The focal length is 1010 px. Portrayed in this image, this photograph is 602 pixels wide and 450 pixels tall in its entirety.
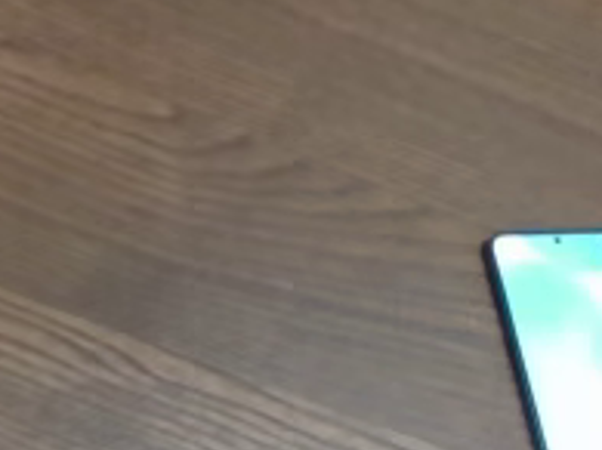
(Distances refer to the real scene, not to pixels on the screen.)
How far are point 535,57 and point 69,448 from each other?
33.5cm

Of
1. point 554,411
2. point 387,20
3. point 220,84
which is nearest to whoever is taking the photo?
point 554,411

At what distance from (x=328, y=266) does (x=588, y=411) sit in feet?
0.440

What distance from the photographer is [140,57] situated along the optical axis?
0.497 meters

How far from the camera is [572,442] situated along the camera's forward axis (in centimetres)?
43.8

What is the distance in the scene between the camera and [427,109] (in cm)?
52.5

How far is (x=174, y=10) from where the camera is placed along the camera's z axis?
0.517 m

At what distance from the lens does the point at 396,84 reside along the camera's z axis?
1.736ft

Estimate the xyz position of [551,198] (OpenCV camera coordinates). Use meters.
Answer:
(0.127, -0.013, 0.516)

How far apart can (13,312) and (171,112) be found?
0.128m

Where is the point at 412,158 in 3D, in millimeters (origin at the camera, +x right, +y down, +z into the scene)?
(55, -32, 506)

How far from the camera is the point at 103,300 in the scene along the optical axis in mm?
426

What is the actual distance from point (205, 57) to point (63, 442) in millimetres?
210

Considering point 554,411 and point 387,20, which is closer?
point 554,411

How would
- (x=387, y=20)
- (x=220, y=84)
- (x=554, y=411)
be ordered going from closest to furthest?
(x=554, y=411) < (x=220, y=84) < (x=387, y=20)

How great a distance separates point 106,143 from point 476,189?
0.602 ft

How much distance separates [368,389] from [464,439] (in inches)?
1.86

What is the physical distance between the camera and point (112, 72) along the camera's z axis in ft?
1.597

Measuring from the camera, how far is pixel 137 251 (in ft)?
1.446

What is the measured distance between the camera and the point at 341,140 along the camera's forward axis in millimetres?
501

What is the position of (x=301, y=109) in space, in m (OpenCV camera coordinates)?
(0.000, -0.057, 0.505)

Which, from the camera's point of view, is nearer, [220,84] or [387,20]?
[220,84]
